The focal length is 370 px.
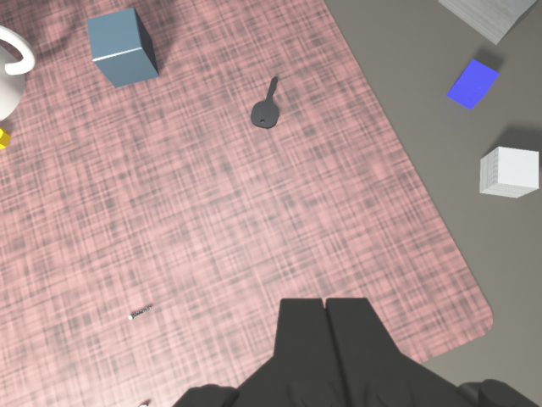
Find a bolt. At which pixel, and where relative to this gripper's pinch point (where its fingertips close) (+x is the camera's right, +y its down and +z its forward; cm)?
(139,312), offset (-11.7, 6.0, 21.9)

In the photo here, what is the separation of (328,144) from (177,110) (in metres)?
0.14

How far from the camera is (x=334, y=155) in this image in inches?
12.86

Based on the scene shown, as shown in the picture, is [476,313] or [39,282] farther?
[39,282]

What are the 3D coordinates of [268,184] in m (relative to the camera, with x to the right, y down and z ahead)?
(-0.003, -0.017, 0.323)

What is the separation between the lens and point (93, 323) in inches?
11.92

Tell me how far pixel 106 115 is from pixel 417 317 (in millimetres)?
325

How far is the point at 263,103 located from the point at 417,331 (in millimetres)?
231

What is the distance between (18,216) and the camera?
329 millimetres

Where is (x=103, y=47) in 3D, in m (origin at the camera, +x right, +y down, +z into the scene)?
(-0.142, -0.132, 0.315)

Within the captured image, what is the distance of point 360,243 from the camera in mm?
307

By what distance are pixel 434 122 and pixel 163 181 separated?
0.25 meters

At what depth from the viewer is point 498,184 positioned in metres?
0.29

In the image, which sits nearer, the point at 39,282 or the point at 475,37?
the point at 39,282

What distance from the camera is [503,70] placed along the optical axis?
1.111ft

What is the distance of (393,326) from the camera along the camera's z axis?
0.29 metres

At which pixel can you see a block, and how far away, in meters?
[510, 172], 0.285 meters

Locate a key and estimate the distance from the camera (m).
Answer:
[266, 109], 0.337 m

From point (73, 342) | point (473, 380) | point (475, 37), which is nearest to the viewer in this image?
point (473, 380)

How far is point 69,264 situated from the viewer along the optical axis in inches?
12.42
